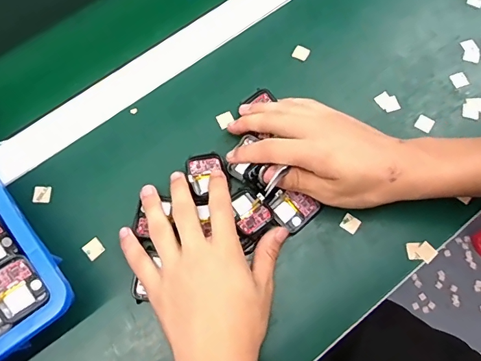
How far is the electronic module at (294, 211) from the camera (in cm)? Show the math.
Endpoints: (275, 193), (309, 221)
Real span ≈ 4.1 cm
Span in pixels = √((309 − 275)² + (221 − 193)²) = 44 px
Focal length ≈ 400 px
Distance from the camera = focal length × real span / span in pixels = 400 × 4.1 / 44 = 37.3 cm
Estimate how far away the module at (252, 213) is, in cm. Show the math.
Endpoints: (233, 196), (262, 228)
Real span ≈ 3.9 cm
Span in pixels = √((262 − 233)² + (228 − 196)²) = 43 px
Distance from the camera = focal length × real span / span in pixels = 400 × 3.9 / 43 = 36.3 cm
